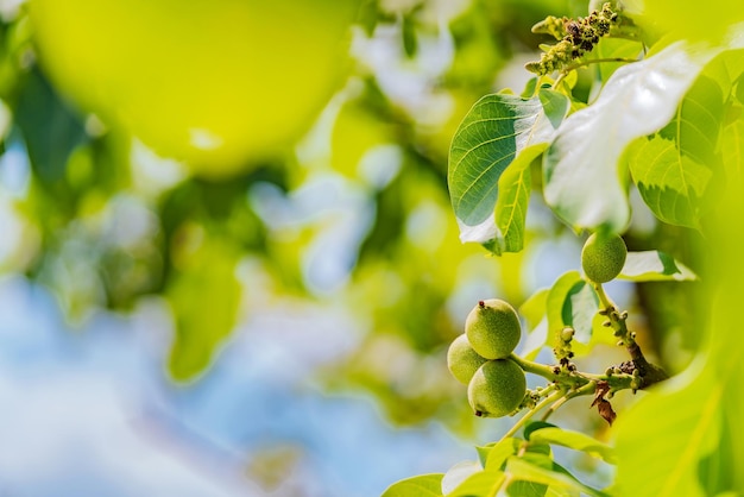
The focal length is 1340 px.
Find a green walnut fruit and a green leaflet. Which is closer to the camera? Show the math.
Green walnut fruit: pixel (493, 328), depth ≈ 81.1 cm
Green leaflet: pixel (610, 134), depth ≈ 60.4 cm
Compare the depths: 60.4 < 81.1
Closer to the camera: green leaflet
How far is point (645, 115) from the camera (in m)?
0.601
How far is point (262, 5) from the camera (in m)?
0.375
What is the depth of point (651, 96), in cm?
61.0
